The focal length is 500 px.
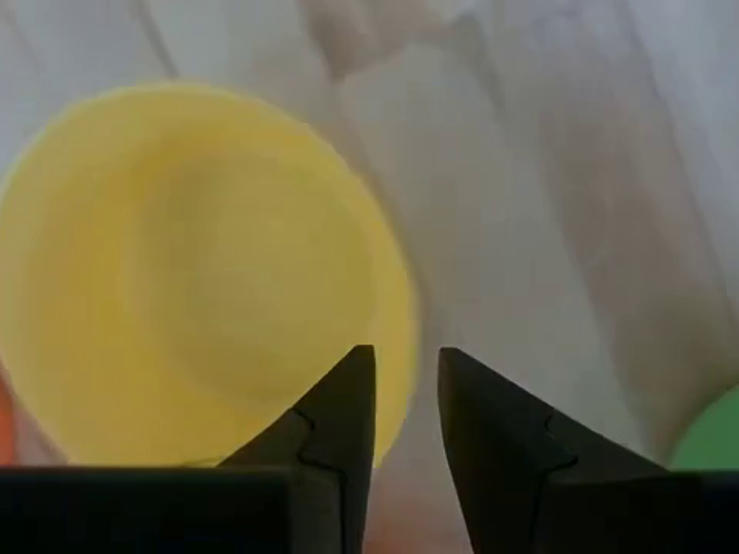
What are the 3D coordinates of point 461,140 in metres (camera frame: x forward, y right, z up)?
(0.153, 0.028, 0.042)

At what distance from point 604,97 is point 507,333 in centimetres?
7.6

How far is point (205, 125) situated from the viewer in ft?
0.481

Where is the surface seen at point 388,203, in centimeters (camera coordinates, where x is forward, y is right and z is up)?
(16.2, 0.6, 2.4)

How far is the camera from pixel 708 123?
0.140 meters

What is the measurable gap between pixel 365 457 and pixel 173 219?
4.65 inches

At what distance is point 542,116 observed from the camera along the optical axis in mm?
147

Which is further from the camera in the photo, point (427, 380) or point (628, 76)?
point (427, 380)

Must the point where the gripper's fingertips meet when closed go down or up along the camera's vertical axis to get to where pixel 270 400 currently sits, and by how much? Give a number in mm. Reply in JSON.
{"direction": "down", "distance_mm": 26}

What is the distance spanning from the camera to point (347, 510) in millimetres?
62

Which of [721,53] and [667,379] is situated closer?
[721,53]

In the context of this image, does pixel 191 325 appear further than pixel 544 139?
Yes

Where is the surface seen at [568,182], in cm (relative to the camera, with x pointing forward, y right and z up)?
(15.0, 6.0, 2.8)

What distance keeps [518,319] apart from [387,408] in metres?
0.055

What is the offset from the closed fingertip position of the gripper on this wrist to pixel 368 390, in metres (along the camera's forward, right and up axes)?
(-0.025, -0.009, 0.000)

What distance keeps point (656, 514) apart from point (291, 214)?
0.455 feet

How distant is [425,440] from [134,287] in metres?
0.116

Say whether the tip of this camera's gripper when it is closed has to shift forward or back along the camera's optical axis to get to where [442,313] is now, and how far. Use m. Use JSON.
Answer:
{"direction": "forward", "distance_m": 0.057}

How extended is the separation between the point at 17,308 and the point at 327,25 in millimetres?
125

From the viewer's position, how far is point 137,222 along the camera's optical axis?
0.543 ft

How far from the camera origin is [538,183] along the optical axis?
152 mm

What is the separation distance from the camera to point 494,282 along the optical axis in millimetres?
161

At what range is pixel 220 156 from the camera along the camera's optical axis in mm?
159

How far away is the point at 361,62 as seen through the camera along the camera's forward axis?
15.3 centimetres

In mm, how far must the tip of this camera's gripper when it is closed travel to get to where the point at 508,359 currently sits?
68
